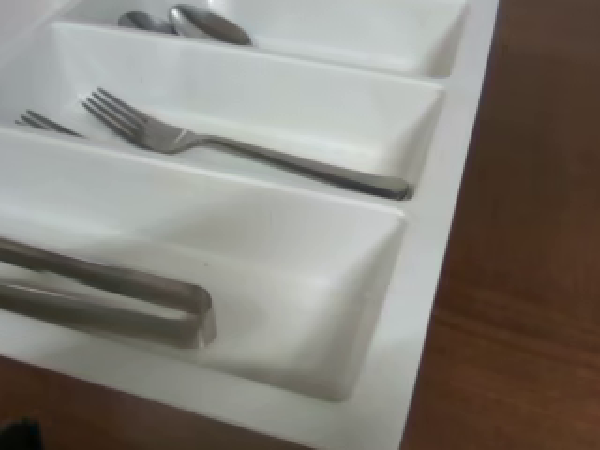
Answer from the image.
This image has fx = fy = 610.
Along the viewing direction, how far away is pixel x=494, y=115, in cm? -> 38.1 cm or so.
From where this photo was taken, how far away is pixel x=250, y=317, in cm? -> It's 26.8 cm away.
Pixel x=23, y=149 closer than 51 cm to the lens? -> Yes
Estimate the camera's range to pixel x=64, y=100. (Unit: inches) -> Depth: 14.8 in.
